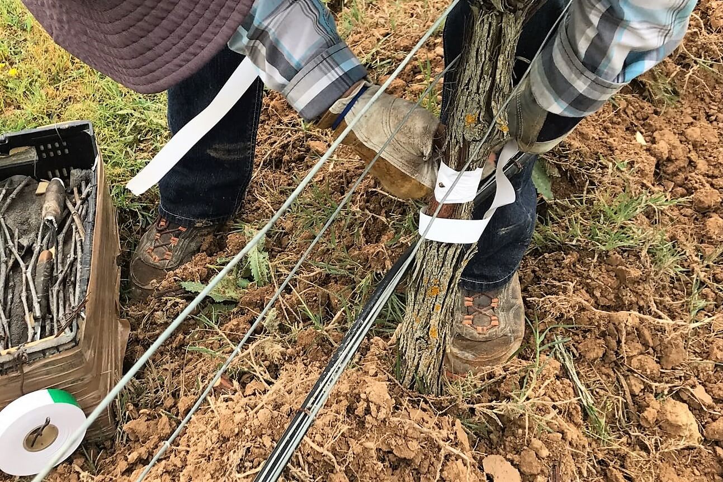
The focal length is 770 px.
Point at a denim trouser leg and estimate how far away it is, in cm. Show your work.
Location: (214, 151)
Edge pixels: (197, 225), (227, 48)
Span in pixels = √((227 − 197)² + (225 − 48)²) = 180 px
Real span ≈ 28.7 cm
Depth = focal length × real span / span in pixels = 770 × 28.7 / 180 = 122.8 cm
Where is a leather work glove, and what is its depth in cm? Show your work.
Location: (379, 127)
Edge pixels: (345, 97), (433, 183)
Span in pixels = √((433 − 345)² + (183 − 97)²) = 123 px
Real span ≈ 14.2 cm
Depth = focal length × real span / span in pixels = 770 × 14.2 / 123 = 88.9 cm
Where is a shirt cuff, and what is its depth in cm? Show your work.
Location: (567, 81)
Edge pixels: (538, 56), (599, 108)
Span in pixels = √((599 − 538)² + (108 − 56)²) = 80 px
Real span ≈ 8.5 cm
Depth = focal length × real span / span in pixels = 770 × 8.5 / 80 = 81.8 cm
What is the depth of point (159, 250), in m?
1.304
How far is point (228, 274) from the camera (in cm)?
125.6
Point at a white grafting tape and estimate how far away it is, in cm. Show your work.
Location: (195, 128)
Edge pixels: (133, 193), (254, 66)
Span in pixels = √((254 − 133)² + (193 − 66)²) = 175 px
Real span ≈ 18.9 cm
Depth = focal length × real span / span in pixels = 770 × 18.9 / 175 = 83.2 cm
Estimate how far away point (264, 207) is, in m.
1.363
